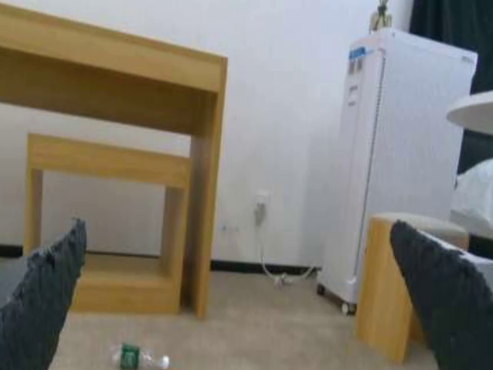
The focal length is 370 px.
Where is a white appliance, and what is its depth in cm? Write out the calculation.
Pixel: (396, 157)
Opposite edges: (333, 164), (454, 186)
Size in pixels = √((454 − 333)² + (186 − 164)²) = 123 px
Real size ≈ 59.6 cm
Depth = focal length × real size / size in pixels = 370 × 59.6 / 123 = 179.3 cm
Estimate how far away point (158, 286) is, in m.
1.48
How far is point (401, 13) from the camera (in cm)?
239.2
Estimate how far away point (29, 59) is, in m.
1.46
